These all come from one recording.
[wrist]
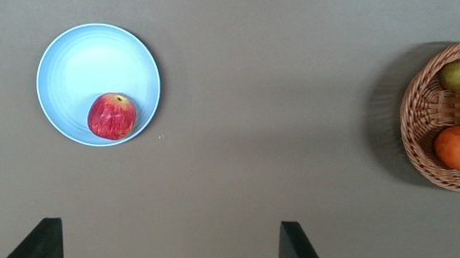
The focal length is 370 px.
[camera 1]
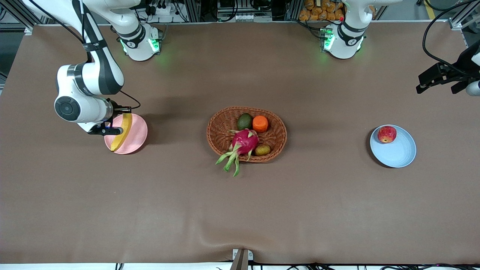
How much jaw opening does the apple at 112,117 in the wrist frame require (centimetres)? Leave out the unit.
6.9
